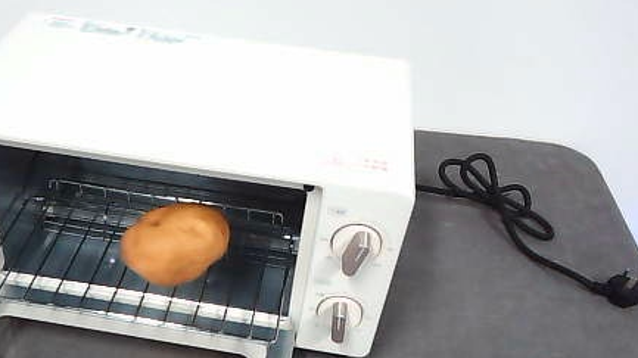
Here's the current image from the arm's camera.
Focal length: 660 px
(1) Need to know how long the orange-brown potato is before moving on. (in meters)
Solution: I'd put the orange-brown potato at 0.088 m.
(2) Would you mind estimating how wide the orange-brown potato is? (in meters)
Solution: Approximately 0.063 m.
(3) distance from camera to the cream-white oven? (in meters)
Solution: I'd estimate 0.535 m.
